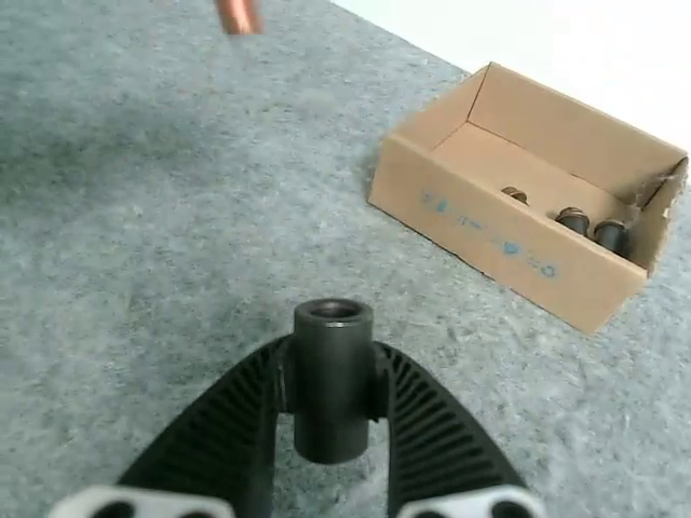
- 30 centimeters wide hole, the box pass or not
- Yes.
- distance camera the box
- 38.1 centimeters.
